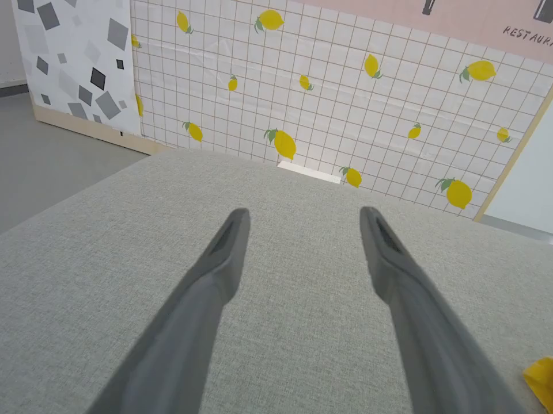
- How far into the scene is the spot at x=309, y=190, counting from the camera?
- Around 404 millimeters.
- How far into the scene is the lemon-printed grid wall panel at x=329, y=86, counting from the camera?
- Around 822 millimeters.
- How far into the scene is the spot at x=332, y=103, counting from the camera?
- Around 845 millimeters.
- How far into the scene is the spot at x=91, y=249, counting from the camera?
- Around 262 millimeters.
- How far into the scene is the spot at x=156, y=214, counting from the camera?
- Around 314 millimeters.
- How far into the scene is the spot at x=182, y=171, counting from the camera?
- Around 406 millimeters.
